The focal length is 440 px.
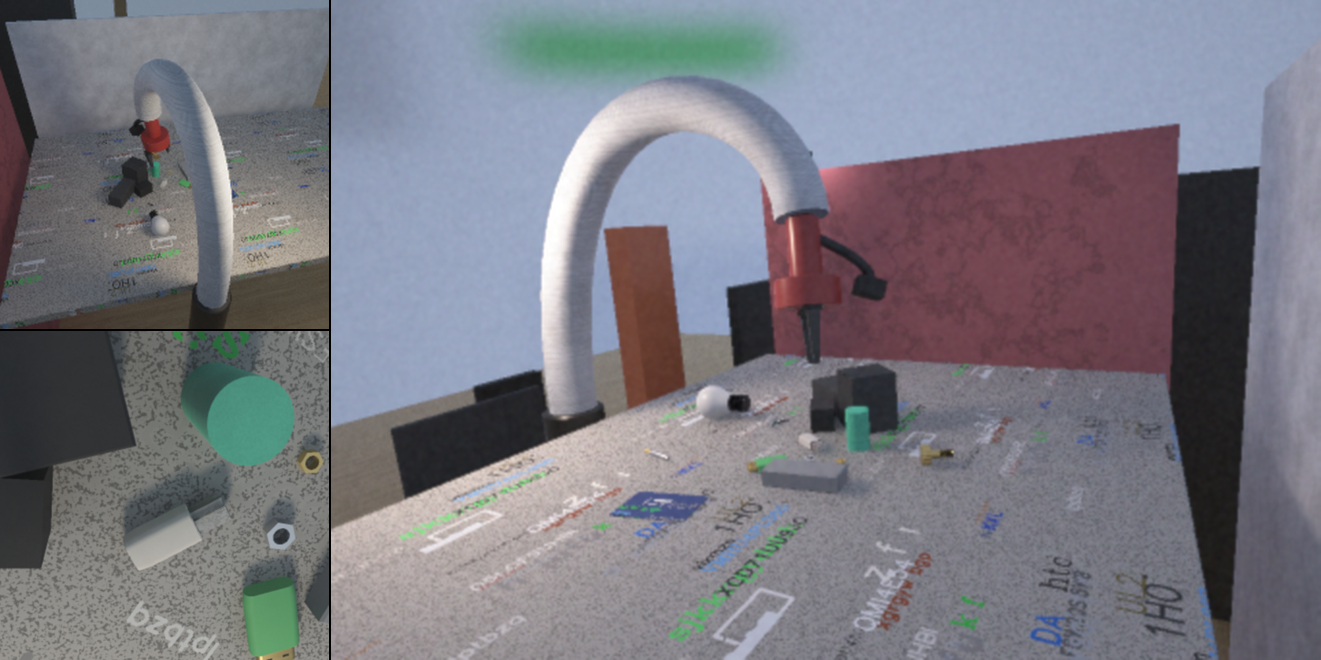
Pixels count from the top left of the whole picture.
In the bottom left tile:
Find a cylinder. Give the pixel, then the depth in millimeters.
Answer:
(238, 412), 133 millimeters

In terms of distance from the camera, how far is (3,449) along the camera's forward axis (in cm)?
10.0

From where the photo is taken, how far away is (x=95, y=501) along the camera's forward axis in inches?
7.51

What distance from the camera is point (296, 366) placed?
18.0 cm

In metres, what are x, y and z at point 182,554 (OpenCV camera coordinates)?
(0.009, 0.027, 0.205)

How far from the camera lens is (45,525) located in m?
0.165

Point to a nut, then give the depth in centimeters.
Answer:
[280,540], 20.6 centimeters

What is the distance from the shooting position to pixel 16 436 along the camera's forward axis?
0.099 metres

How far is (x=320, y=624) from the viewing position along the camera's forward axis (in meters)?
0.232

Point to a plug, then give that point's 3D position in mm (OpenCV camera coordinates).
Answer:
(174,531), at (5, 15, 187)

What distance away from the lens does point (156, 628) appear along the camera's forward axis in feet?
0.715

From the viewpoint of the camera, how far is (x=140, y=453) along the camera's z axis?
0.186 meters
